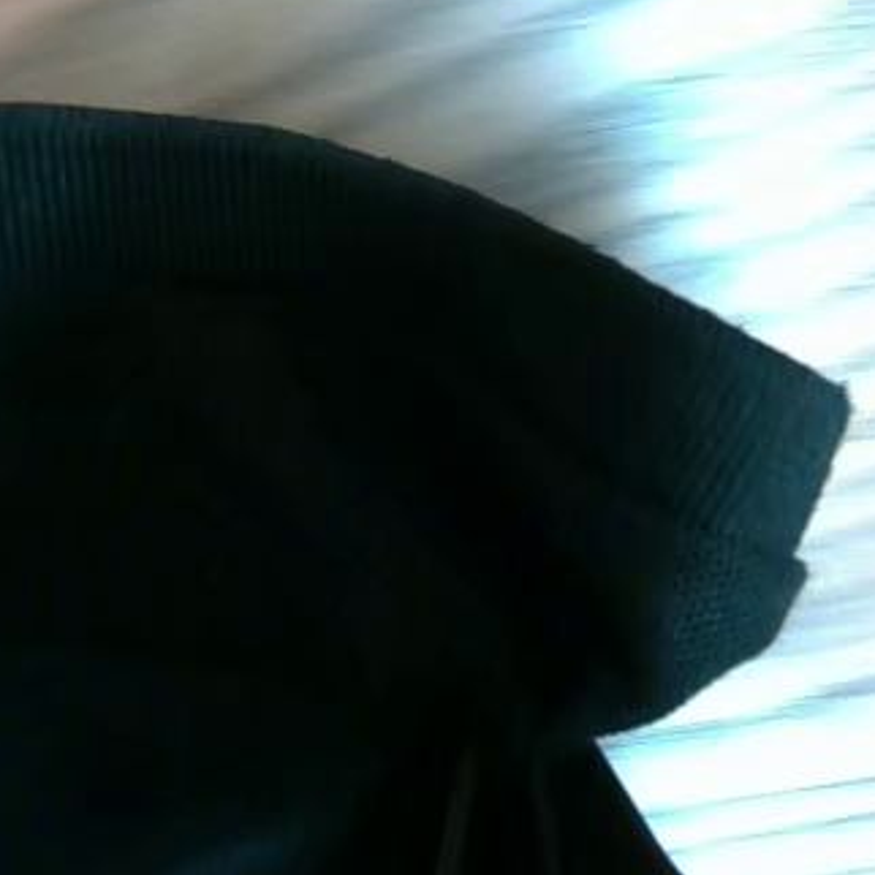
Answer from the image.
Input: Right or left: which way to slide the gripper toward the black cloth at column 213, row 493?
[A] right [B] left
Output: B
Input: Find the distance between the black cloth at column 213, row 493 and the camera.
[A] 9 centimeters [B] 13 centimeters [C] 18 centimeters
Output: A
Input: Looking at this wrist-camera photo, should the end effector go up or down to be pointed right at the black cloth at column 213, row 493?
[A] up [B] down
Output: A
